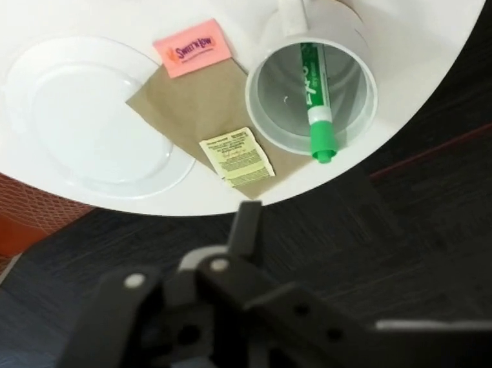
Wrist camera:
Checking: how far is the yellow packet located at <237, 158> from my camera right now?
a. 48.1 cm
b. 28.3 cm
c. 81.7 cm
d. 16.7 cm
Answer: a.
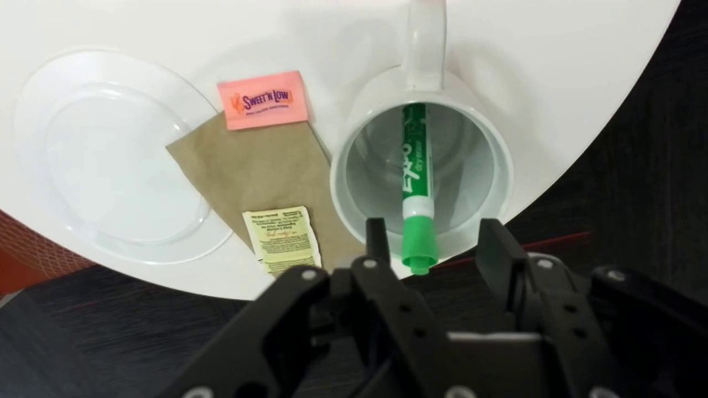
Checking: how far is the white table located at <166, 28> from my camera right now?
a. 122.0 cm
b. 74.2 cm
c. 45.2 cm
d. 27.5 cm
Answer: d.
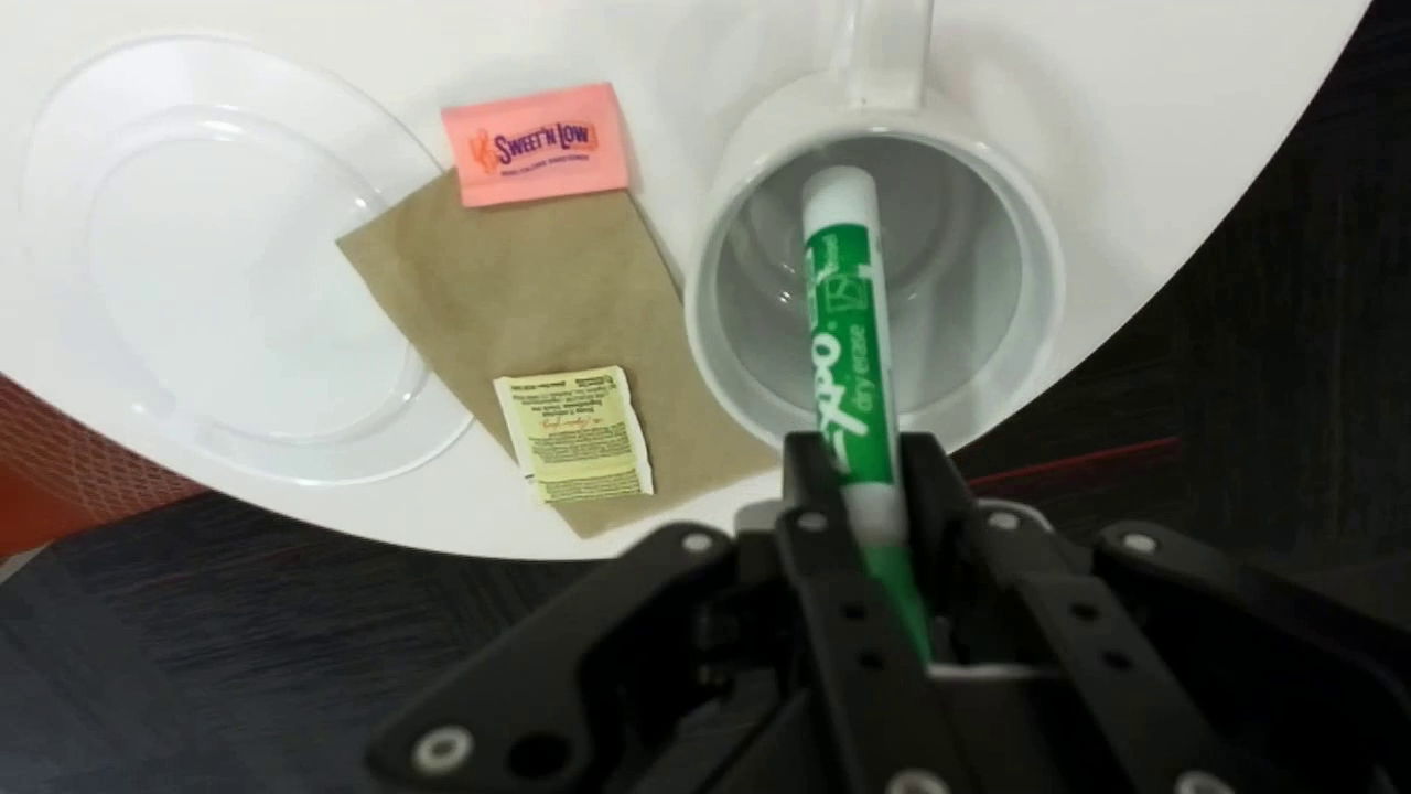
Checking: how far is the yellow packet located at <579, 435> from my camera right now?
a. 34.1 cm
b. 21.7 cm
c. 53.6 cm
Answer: a.
